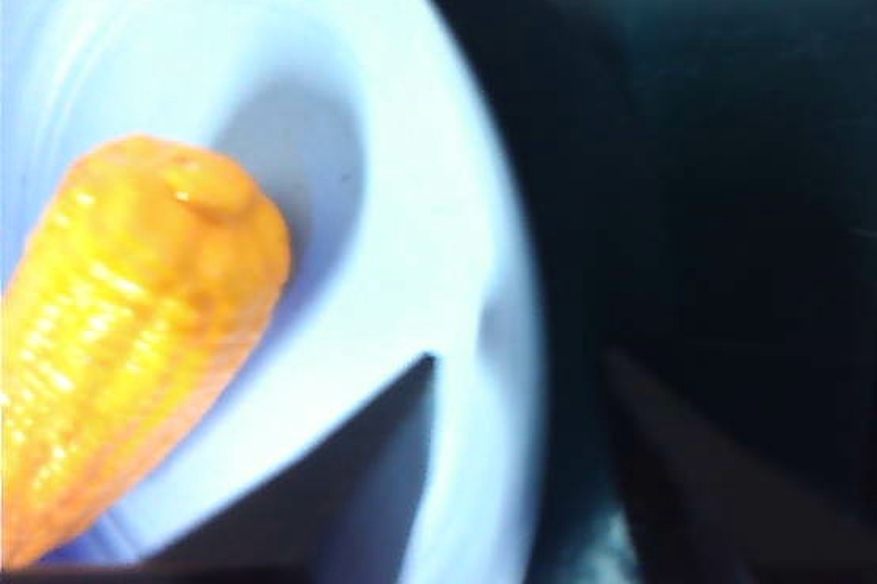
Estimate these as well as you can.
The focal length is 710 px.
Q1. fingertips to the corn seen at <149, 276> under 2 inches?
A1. nope

